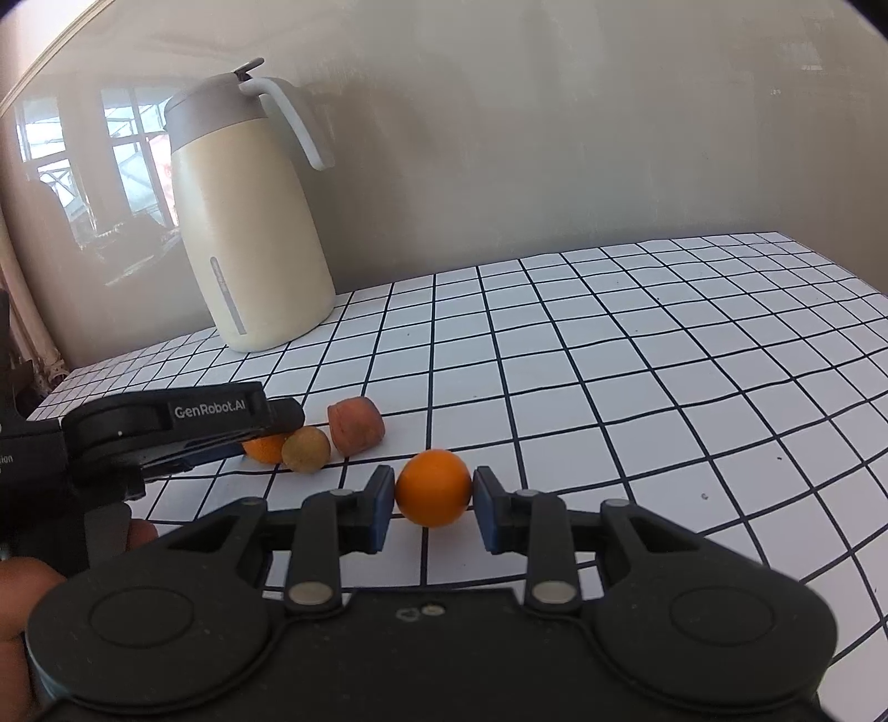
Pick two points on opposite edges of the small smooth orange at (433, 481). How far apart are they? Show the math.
Real span ≈ 2.7 cm
Edges: (433, 449), (433, 527)
Span in pixels = 527 - 449 = 78 px
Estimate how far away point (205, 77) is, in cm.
33.6
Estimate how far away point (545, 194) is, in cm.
41.7
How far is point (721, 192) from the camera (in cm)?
39.1
